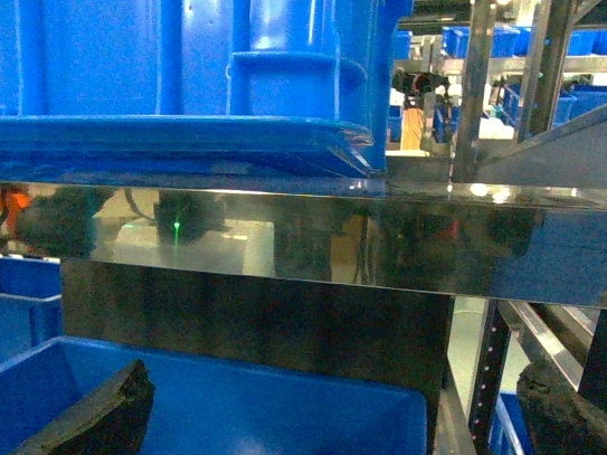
gripper pushed 36 centimetres where it points... still short of the blue bin at (299, 434)? (yes/no)
no
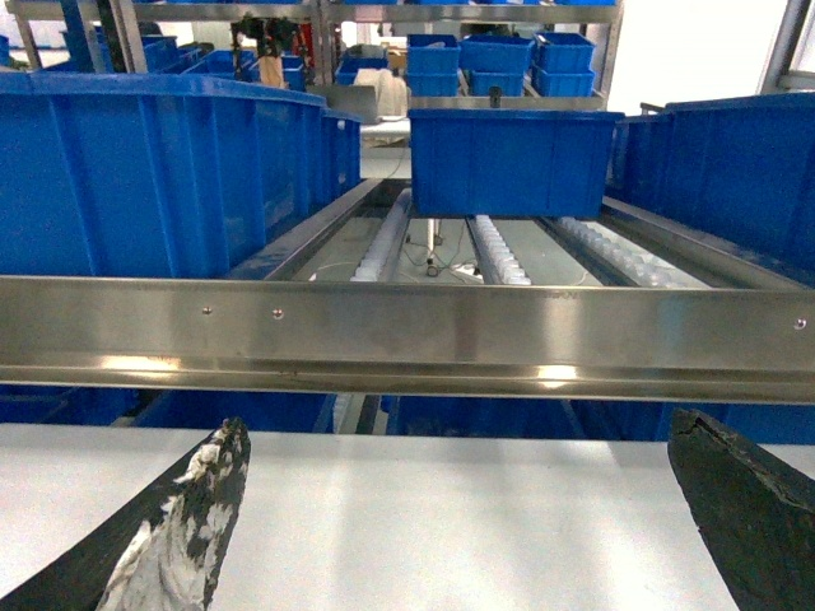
gripper pushed 20 centimetres where it points... still short of the blue bins? (yes/no)
yes
